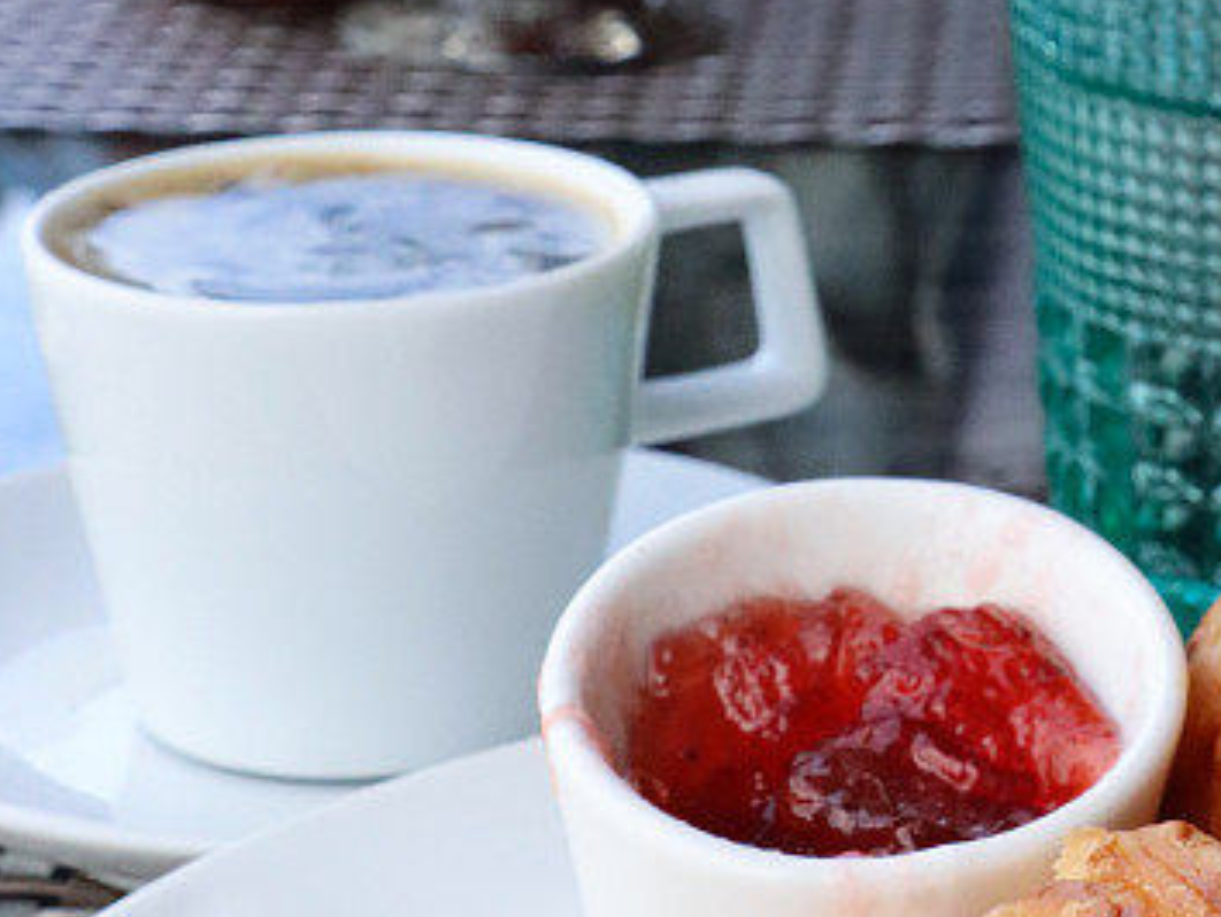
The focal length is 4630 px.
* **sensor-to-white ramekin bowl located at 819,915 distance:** 45 centimetres
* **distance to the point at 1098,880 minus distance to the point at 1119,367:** -14 centimetres
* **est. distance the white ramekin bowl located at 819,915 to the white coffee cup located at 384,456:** 11 centimetres
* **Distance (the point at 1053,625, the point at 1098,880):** 6 centimetres
